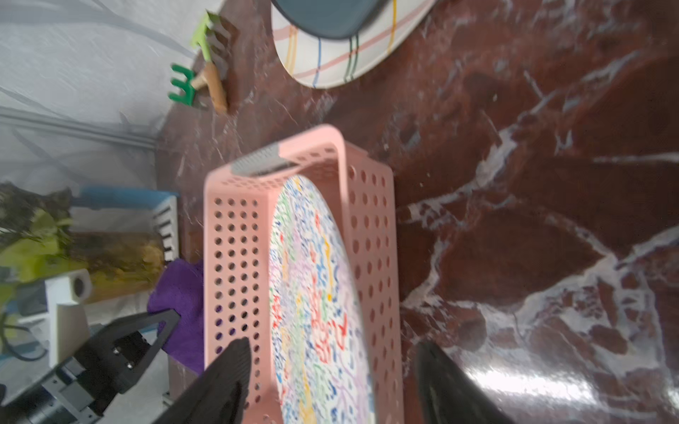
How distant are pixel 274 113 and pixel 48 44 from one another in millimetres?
547

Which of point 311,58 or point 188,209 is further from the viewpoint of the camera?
point 188,209

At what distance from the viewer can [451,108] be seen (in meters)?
0.181

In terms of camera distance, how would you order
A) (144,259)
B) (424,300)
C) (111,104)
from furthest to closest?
(111,104) > (144,259) > (424,300)

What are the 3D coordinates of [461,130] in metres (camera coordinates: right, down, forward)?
(0.096, -0.057, 0.176)

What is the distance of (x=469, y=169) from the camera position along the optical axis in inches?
6.78

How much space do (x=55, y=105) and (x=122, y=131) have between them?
144 millimetres

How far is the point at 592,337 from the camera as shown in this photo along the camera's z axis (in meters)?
0.131

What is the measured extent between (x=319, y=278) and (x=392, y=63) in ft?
0.612

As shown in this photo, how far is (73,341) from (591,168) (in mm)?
466

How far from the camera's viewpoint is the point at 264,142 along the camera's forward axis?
0.348 meters

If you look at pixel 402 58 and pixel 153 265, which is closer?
pixel 402 58

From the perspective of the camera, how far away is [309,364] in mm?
178

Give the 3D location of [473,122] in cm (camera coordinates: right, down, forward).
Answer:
(10.2, -6.1, 17.0)

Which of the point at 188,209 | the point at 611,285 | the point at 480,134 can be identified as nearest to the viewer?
the point at 611,285

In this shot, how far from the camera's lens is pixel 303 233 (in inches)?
7.12

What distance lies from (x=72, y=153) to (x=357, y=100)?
0.873 metres

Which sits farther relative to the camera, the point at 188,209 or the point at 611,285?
the point at 188,209

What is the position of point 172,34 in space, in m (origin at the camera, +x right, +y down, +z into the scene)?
(-0.343, -0.361, 0.513)

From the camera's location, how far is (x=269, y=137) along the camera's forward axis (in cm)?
34.0

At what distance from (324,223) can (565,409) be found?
6.76 inches

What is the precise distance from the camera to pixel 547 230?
0.473 feet

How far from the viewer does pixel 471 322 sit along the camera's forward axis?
17.0 centimetres
